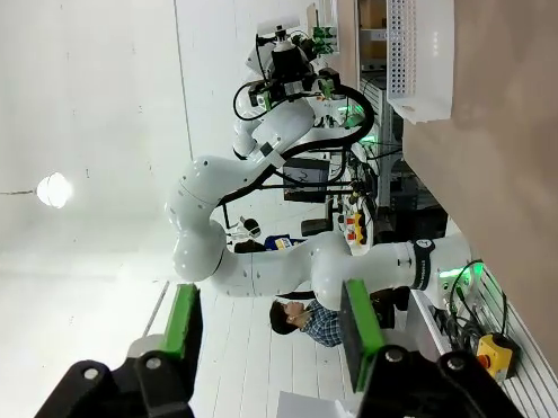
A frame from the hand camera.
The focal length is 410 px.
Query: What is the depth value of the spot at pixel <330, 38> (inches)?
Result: 83 inches
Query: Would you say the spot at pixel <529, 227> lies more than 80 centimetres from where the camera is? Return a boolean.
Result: false
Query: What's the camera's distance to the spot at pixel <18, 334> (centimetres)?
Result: 263 centimetres
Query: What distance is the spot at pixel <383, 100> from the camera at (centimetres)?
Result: 184 centimetres
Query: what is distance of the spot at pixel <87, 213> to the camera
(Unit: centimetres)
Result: 464 centimetres
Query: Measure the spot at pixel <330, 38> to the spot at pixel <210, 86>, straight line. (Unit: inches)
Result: 94 inches
